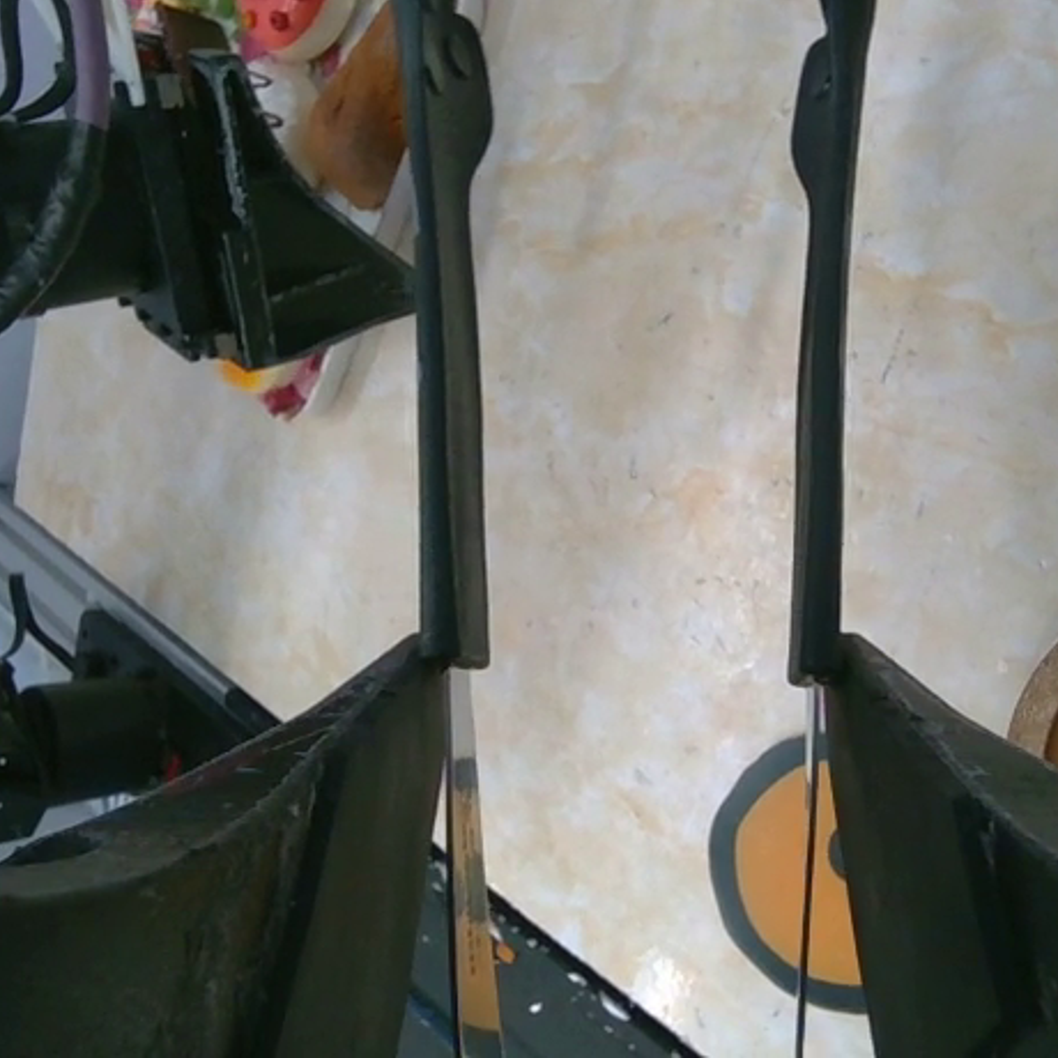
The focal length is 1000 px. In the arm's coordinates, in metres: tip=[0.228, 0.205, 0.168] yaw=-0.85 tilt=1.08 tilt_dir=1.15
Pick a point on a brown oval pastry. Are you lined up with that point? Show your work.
Brown oval pastry: pixel (357, 127)
Where the gripper would land, going straight down: (992, 619)
Gap right in the image: about -0.241 m
Gap up in the image: about 0.191 m
Image right, in the arm's axes = (cos(yaw), sin(yaw)) = (cos(-0.85), sin(-0.85)) = (0.660, -0.751)
Image up, in the arm's axes = (-sin(yaw), cos(yaw)) = (0.751, 0.660)
Move = gap right * image right + gap up * image up = -0.241 * (0.660, -0.751) + 0.191 * (0.751, 0.660) = (-0.016, 0.307) m
Target = tip + move = (0.228, 0.205) + (-0.016, 0.307) = (0.212, 0.512) m
Length of the move = sqrt((-0.016)^2 + 0.307^2) = 0.307 m
Lined up (within 0.02 m)? 0.307 >= 0.02, so no
